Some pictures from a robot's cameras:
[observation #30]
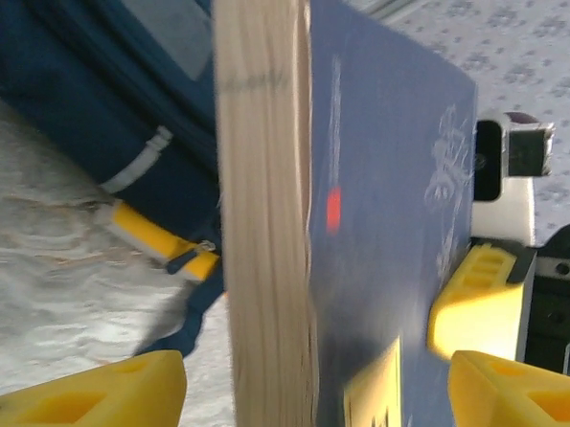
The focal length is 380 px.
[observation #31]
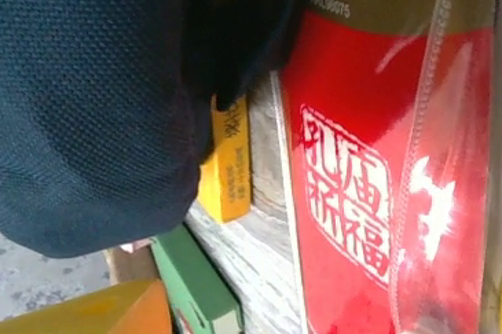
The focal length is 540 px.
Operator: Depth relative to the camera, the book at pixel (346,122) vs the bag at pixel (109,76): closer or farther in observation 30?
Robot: closer
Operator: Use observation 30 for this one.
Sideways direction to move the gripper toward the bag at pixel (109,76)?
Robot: left
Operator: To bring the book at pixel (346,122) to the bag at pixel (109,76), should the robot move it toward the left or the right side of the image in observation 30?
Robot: left
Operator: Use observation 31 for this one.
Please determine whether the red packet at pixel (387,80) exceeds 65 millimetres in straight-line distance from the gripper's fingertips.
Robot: No
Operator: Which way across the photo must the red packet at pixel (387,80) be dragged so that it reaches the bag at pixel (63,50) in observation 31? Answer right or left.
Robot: left
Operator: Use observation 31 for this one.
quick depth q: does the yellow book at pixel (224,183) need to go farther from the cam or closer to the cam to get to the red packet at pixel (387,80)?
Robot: closer
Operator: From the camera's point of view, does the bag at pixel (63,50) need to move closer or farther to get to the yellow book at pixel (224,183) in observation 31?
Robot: farther
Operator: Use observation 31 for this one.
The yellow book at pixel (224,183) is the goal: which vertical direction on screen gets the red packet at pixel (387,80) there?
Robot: down
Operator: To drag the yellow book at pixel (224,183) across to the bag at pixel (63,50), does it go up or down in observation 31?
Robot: up
